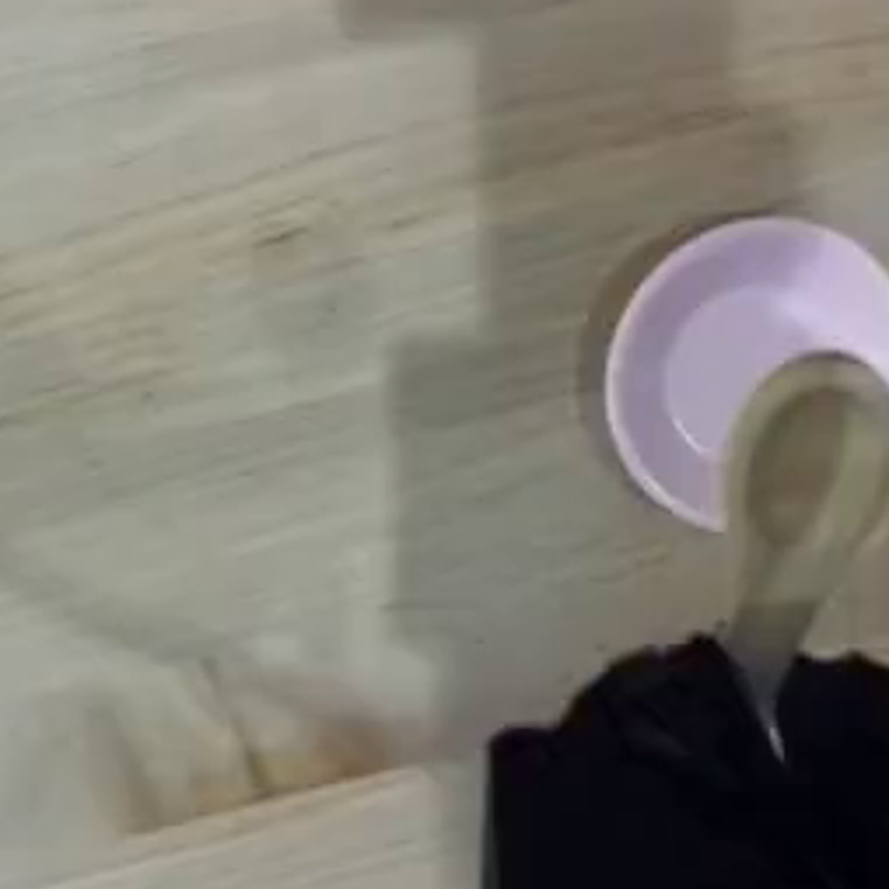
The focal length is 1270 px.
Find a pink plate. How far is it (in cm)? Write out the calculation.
Pixel: (705, 344)
Endpoints: (614, 440), (880, 270)
Size in pixels = √((880 − 614)² + (440 − 270)²) = 316 px
Physical size ≈ 7.7 cm
Distance = focal length × physical size ÷ size in pixels = 1270 × 7.7 ÷ 316 = 30.9 cm
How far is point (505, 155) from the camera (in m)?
0.308
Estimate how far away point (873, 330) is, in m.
0.322
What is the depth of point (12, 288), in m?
0.307
